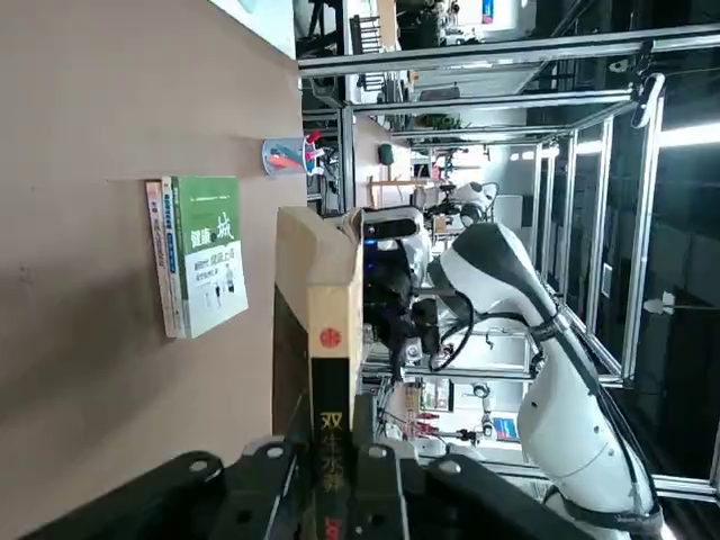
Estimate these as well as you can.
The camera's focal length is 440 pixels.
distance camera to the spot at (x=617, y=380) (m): 2.03
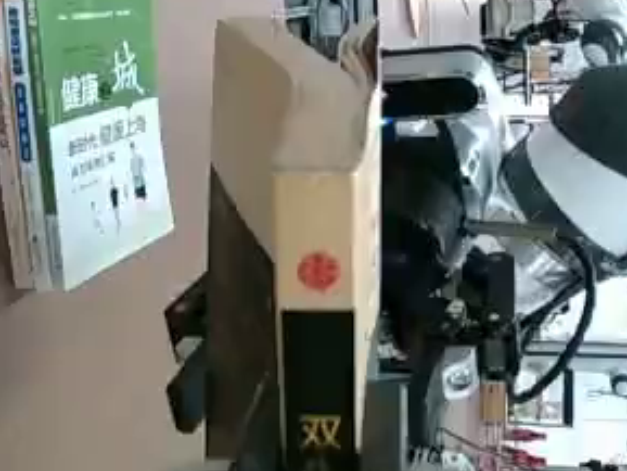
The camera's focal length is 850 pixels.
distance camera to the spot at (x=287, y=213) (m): 0.11
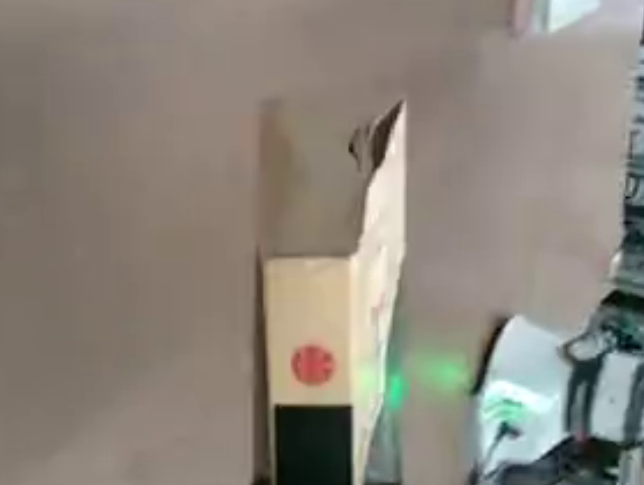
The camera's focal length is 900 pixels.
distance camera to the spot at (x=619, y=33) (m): 1.44
